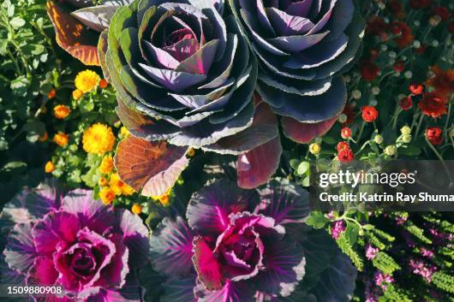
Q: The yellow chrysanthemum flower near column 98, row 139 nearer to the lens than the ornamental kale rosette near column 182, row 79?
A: No
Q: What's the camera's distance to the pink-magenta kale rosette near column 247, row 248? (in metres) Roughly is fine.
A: 0.98 m
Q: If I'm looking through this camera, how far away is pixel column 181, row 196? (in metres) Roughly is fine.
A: 1.05 m
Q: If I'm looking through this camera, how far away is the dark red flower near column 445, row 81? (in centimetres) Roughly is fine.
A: 103 cm
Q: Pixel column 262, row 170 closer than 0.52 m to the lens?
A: No
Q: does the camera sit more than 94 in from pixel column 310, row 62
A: No
